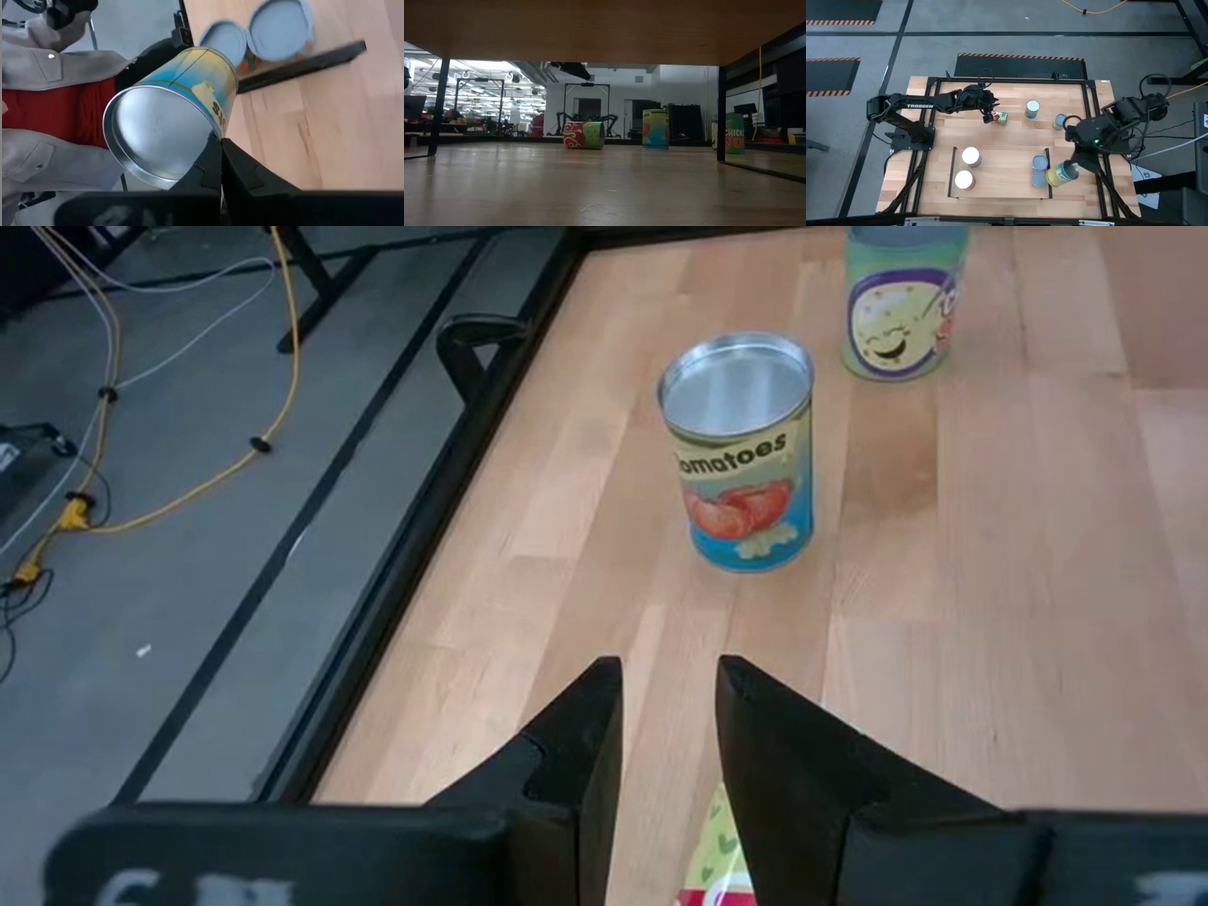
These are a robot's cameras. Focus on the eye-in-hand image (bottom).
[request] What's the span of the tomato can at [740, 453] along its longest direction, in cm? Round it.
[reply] 12 centimetres
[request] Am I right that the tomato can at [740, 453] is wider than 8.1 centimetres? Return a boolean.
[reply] False
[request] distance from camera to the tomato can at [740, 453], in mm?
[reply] 257 millimetres
